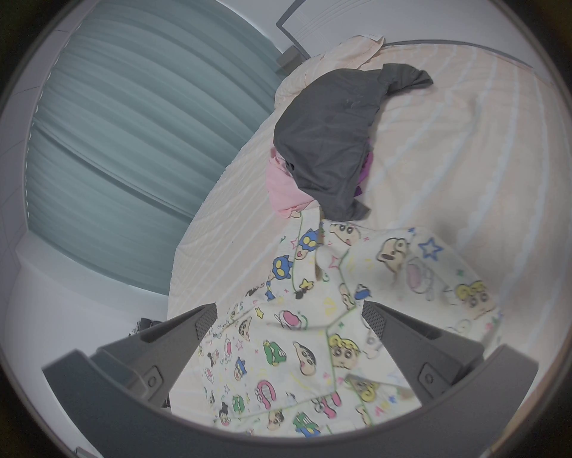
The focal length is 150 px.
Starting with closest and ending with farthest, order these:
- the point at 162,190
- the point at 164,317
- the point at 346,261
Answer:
1. the point at 346,261
2. the point at 162,190
3. the point at 164,317

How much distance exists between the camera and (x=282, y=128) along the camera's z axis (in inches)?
12.33

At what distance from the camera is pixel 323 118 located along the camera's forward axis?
262 mm

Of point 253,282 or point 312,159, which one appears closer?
point 312,159

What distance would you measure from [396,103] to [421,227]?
11.61 inches

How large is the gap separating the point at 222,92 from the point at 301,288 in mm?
1468

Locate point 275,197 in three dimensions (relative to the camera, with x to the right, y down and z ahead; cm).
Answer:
(-2.1, -6.7, 33.0)

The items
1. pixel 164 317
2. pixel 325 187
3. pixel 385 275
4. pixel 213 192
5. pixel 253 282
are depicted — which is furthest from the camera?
pixel 164 317

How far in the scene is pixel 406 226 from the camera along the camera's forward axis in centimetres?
16.7

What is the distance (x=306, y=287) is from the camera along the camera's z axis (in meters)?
0.217

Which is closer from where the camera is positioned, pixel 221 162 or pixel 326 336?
pixel 326 336

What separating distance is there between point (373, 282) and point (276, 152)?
0.999ft

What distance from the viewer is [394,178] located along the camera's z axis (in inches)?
7.89

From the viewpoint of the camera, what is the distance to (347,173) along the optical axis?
0.695 ft

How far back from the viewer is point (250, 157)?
0.732 metres

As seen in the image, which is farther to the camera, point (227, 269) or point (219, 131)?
point (219, 131)

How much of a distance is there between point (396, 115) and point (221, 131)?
4.295 ft

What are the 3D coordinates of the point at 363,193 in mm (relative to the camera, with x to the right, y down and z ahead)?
(127, -57, 231)

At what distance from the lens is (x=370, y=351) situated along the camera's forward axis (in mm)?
132

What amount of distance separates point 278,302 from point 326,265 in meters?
0.102

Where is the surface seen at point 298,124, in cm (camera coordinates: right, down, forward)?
(2.9, -21.7, 28.6)

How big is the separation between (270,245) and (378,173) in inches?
10.01

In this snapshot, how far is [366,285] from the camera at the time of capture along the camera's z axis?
0.515 ft
